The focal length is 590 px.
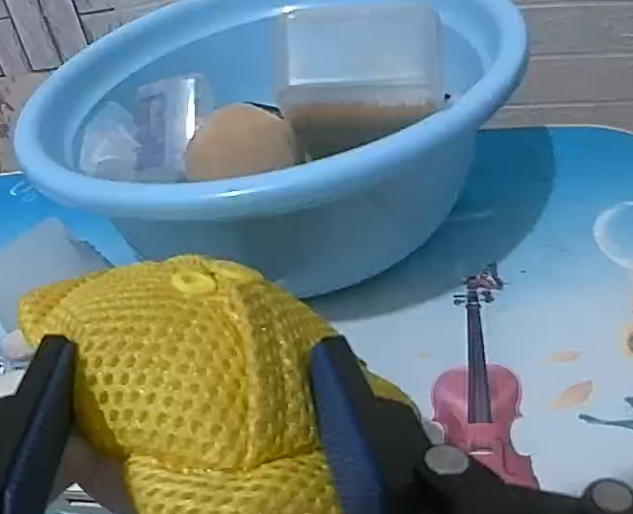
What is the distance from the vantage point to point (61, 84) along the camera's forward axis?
11.61 inches

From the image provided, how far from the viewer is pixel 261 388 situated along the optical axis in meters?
0.12

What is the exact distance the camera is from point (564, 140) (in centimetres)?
32.7

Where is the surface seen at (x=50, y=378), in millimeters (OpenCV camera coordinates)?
(-47, 23, 96)

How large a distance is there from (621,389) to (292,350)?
0.15 meters

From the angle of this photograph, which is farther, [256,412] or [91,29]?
[91,29]

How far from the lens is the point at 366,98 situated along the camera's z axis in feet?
0.63

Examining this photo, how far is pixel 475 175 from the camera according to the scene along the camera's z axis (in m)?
0.32

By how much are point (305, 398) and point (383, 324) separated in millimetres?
136

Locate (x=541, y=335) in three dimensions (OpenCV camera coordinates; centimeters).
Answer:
(9.6, 3.4, 23.3)

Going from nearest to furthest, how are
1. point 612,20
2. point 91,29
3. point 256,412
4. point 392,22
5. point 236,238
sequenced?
point 256,412
point 392,22
point 236,238
point 612,20
point 91,29

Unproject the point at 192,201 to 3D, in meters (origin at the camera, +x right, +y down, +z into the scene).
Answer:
(-0.039, -0.017, 0.180)

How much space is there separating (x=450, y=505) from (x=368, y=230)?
0.535 feet

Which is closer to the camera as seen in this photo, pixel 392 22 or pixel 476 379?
pixel 392 22

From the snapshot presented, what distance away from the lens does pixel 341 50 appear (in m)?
0.18

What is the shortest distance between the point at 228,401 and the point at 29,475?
0.04 m

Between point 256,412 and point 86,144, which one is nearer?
point 256,412

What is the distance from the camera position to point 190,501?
0.342ft

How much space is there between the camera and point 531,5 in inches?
26.91

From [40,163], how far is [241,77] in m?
0.19

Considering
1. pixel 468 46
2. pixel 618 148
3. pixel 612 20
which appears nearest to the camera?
pixel 468 46

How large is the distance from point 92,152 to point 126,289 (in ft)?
0.55

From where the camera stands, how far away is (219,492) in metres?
0.10
